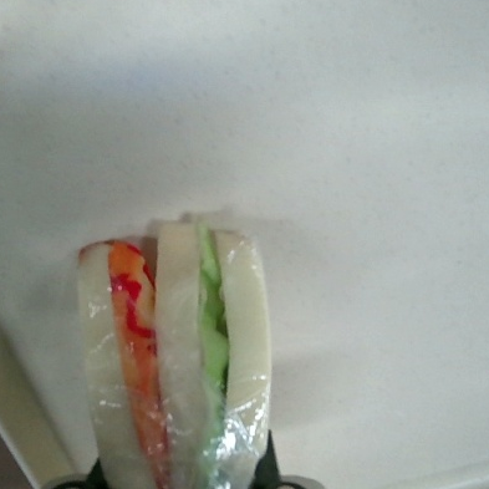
* **sandwich pixel:** <173, 401>
